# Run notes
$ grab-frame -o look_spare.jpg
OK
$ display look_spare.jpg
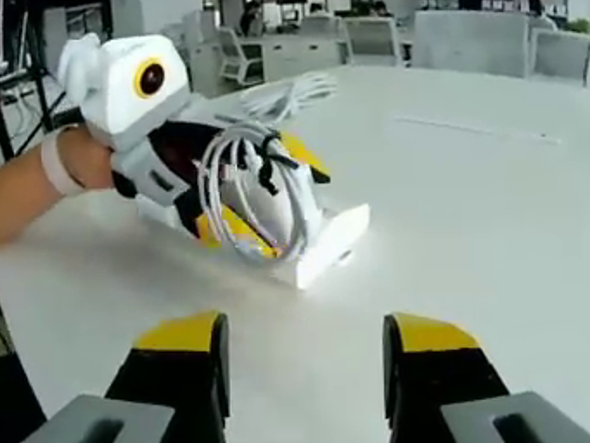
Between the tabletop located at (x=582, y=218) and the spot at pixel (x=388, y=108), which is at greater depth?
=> the spot at pixel (x=388, y=108)
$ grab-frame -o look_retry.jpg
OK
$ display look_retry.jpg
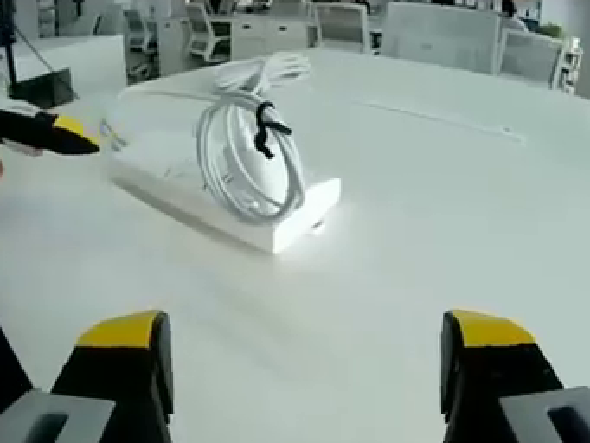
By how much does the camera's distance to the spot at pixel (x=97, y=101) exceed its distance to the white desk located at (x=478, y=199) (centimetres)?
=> 27.9 centimetres
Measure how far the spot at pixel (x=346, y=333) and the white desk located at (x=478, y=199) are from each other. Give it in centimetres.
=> 20.1 centimetres
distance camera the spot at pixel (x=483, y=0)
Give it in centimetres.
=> 389.0 centimetres
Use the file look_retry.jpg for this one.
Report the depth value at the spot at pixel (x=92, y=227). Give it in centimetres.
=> 26.7 centimetres
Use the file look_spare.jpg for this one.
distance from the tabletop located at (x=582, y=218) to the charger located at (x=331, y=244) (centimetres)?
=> 23.1 centimetres
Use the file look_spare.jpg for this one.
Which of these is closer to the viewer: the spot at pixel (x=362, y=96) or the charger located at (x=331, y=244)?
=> the charger located at (x=331, y=244)
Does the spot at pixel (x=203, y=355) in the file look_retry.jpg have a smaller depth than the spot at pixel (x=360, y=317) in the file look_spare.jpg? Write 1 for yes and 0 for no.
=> 1
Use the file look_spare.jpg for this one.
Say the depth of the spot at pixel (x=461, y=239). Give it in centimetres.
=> 26.4 centimetres
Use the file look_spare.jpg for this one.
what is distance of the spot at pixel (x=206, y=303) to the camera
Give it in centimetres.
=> 23.2 centimetres
